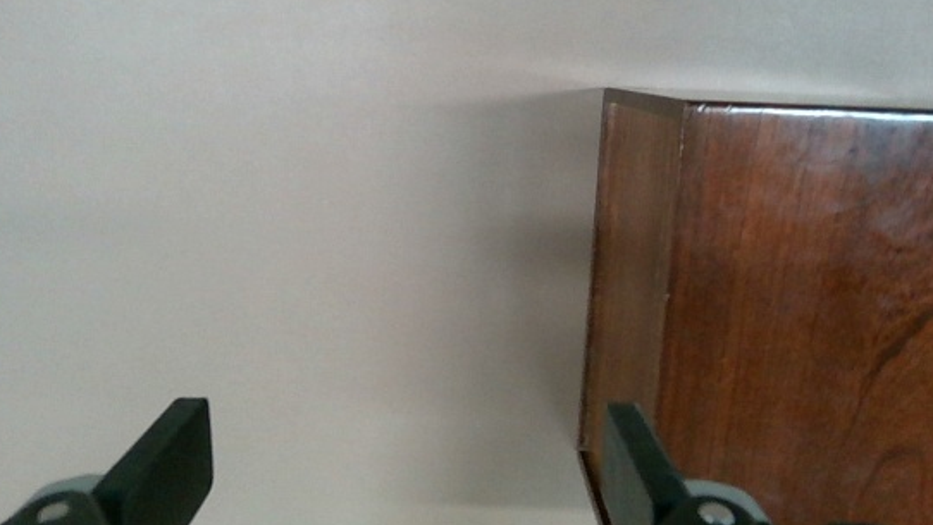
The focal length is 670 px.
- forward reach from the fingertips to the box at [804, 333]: 8.8in
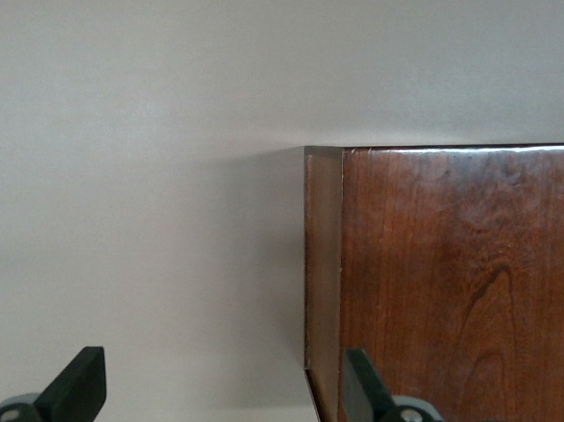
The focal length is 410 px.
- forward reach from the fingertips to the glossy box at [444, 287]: 8.8in
